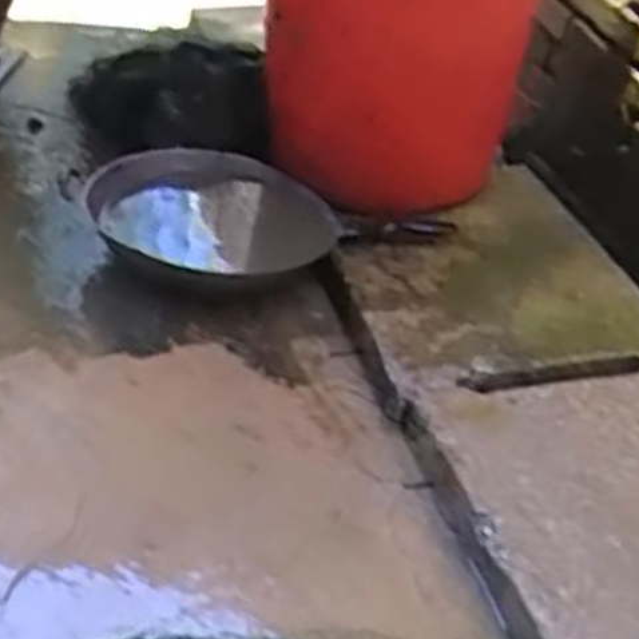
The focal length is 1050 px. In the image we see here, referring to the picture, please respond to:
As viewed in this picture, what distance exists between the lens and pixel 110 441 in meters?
1.200

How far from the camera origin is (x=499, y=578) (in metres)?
1.052

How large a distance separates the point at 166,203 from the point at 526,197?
1.163m

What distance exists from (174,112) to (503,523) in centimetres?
78.5

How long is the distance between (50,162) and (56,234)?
0.232 m

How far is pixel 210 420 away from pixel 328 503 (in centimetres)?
17.9

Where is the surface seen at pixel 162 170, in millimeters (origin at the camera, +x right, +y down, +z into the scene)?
(-237, -224, 1560)

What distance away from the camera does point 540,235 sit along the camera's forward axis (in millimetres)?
1465

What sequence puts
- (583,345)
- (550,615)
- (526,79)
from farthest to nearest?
(526,79), (583,345), (550,615)

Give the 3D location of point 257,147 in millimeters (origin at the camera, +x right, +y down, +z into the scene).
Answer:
(-96, -264, 1600)

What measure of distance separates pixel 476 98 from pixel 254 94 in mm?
353

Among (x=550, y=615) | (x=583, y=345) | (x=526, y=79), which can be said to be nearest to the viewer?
(x=550, y=615)

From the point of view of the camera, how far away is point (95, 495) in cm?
112.1

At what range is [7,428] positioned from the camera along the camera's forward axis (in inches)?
45.96

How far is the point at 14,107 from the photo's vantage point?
171.9cm

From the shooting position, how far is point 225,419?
1.233 m

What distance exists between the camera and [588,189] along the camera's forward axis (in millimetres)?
1515

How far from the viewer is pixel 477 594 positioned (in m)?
1.070

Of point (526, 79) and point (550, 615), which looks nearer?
point (550, 615)

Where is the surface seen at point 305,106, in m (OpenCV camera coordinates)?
(-0.022, -0.326, 1.598)

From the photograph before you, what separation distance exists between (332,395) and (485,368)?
0.187m
